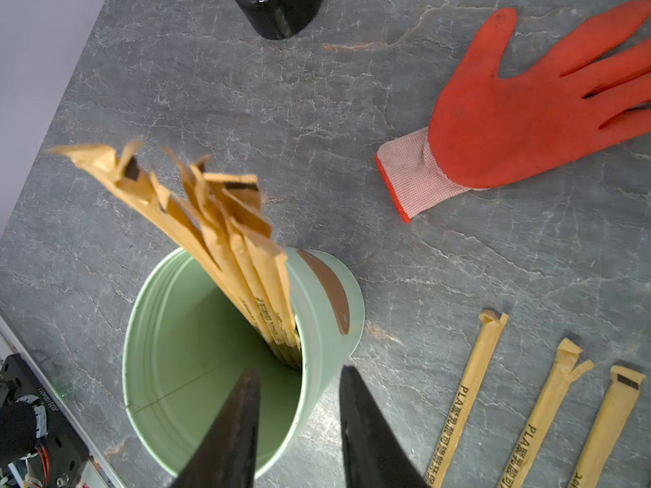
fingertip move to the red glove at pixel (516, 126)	6.7 in to the right, 1.8 in up and 6.8 in forward.
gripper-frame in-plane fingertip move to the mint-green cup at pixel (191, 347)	2.8 in to the left and 2.7 in down.
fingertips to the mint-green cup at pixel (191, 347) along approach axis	2.9 in.
